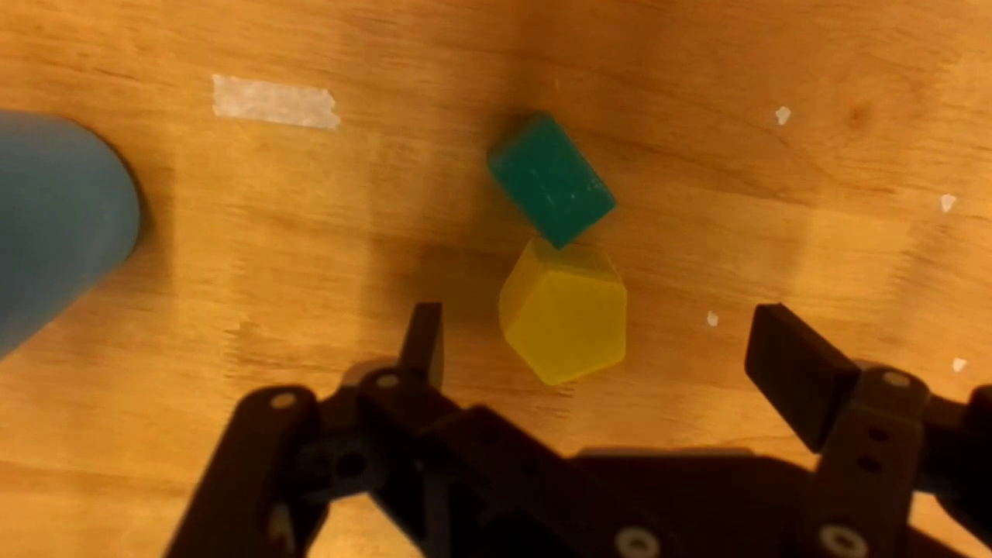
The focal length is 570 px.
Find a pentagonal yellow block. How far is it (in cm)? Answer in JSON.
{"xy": [563, 297], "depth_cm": 17.0}
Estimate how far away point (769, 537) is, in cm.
7.8
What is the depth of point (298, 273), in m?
0.207
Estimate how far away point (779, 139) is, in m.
0.195
